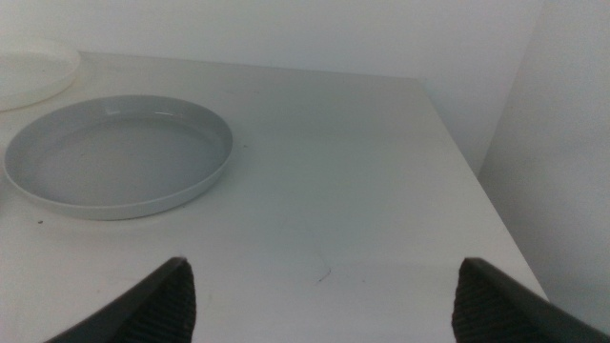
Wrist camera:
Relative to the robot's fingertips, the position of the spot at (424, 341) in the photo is lower.
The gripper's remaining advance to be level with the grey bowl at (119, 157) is 0.28 meters.
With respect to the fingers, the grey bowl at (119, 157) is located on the left.
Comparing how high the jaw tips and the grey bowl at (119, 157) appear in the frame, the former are lower.
